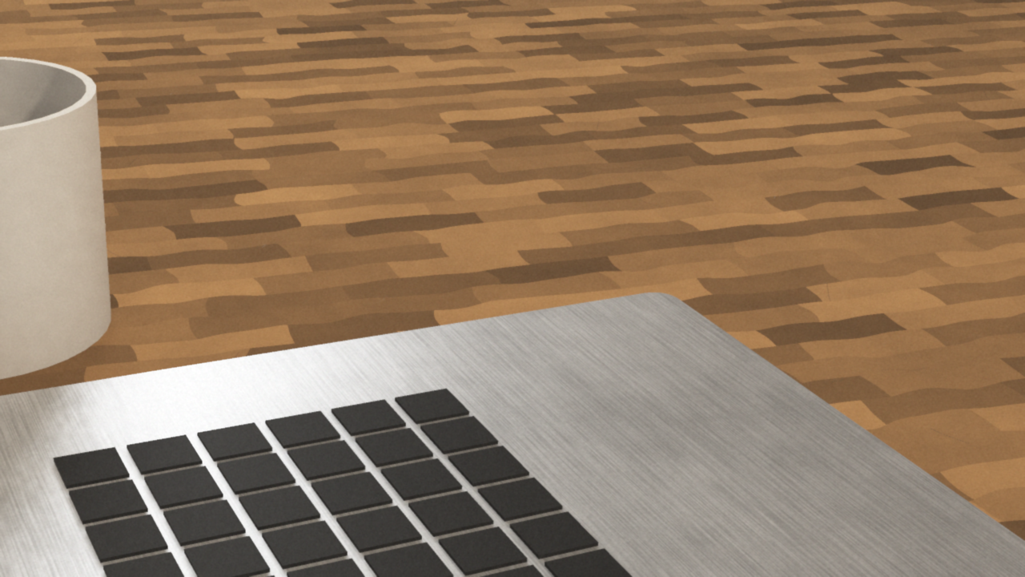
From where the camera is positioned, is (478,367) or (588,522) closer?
(588,522)

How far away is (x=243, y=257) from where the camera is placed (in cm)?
60.4

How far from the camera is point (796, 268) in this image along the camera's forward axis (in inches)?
24.02

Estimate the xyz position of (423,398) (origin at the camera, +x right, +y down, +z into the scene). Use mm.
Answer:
(-25, 31, 472)

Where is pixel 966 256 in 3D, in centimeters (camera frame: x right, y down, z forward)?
(17.0, -1.2, 62.8)

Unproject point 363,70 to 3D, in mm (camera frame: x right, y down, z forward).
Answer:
(-76, -111, 851)

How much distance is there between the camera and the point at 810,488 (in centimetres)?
43.2

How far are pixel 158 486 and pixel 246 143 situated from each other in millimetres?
330

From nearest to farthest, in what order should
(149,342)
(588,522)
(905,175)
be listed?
(588,522) < (149,342) < (905,175)

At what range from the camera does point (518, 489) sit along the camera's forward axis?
0.425m

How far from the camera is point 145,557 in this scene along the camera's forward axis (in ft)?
1.278

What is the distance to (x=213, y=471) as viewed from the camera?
0.431 meters

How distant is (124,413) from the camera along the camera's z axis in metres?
0.460

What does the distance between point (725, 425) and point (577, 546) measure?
81 mm

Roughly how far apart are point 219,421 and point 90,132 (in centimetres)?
11.2

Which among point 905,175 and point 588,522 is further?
point 905,175

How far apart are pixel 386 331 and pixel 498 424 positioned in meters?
0.097

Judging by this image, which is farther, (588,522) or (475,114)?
(475,114)

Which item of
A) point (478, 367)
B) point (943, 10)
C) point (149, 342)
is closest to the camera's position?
point (478, 367)

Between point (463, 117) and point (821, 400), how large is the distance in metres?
0.336

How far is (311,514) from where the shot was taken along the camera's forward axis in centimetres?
41.0

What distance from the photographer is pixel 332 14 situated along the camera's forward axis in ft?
3.157

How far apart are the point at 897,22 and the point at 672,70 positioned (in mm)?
192
